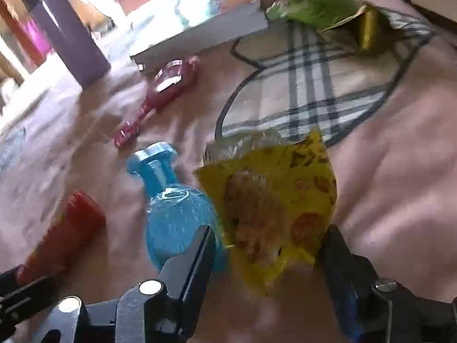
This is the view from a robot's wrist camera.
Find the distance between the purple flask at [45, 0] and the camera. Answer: 27.6cm
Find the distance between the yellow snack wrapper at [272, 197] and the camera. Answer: 10.1cm
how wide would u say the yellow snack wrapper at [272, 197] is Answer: 4.4cm
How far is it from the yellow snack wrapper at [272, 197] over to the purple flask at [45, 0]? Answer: 43.9cm
